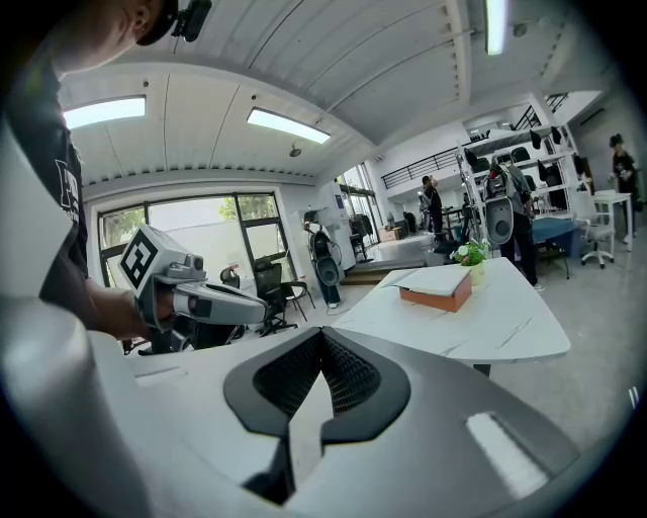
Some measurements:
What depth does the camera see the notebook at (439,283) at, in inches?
16.4 inches

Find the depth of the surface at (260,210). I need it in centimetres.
323.9 centimetres

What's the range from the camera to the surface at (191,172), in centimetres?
191.7 centimetres

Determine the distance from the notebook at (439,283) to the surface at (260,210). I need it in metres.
3.518 metres

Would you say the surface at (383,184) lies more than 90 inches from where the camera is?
yep

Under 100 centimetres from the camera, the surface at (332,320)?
nope

